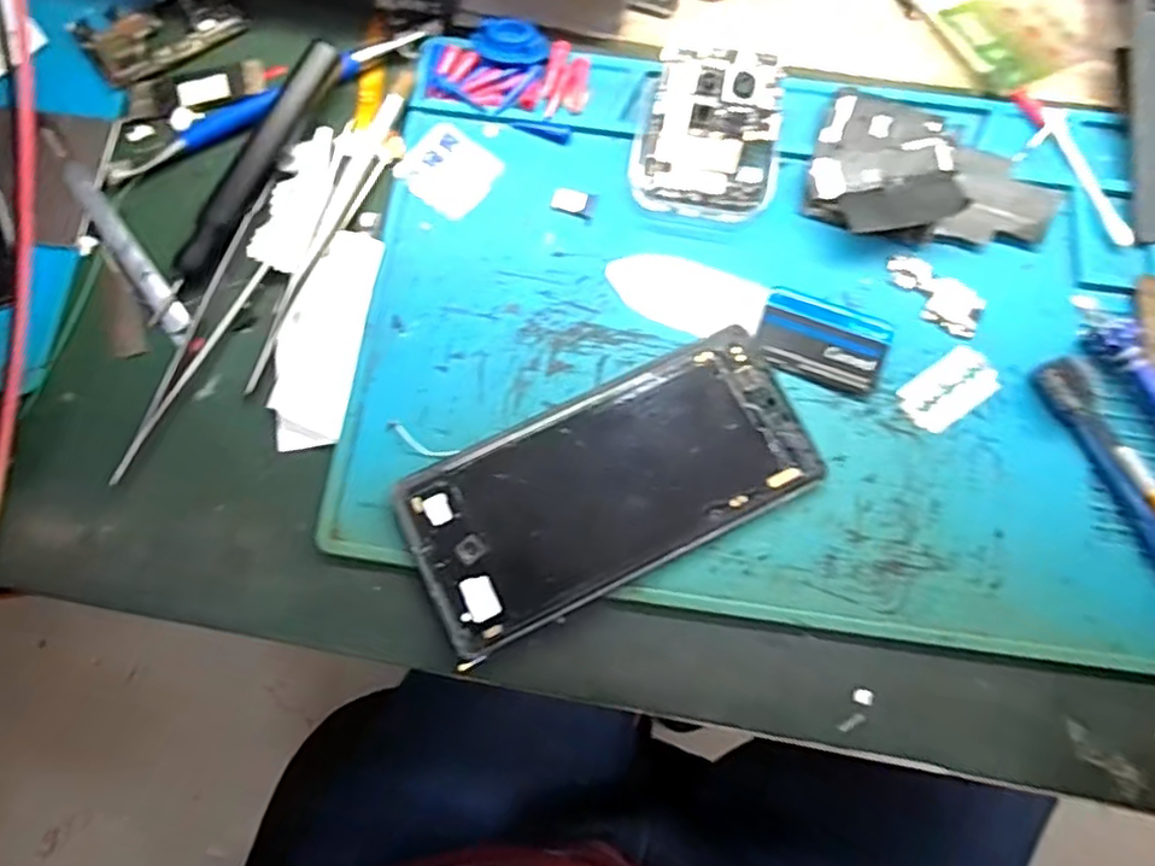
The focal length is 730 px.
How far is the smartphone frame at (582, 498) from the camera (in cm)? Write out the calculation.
Opposite edges: (423, 580), (784, 392)
True size parallel to the image plane ≈ 16.6 cm
Size in the image = √((784 − 423)² + (580 − 392)²) = 407 px
Depth = focal length × true size ÷ size in the image = 730 × 16.6 ÷ 407 = 29.8 cm
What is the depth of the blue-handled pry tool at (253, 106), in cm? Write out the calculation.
Opposite edges: (105, 178), (441, 24)
True size parallel to the image plane ≈ 17.4 cm
Size in the image = √((441 − 105)² + (178 − 24)²) = 370 px
Depth = focal length × true size ÷ size in the image = 730 × 17.4 ÷ 370 = 34.3 cm
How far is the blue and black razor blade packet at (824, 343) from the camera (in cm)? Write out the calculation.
Opposite edges: (758, 323), (883, 363)
True size parallel to the image plane ≈ 5.7 cm
Size in the image = √((883 − 758)² + (363 − 323)²) = 131 px
Depth = focal length × true size ÷ size in the image = 730 × 5.7 ÷ 131 = 31.8 cm
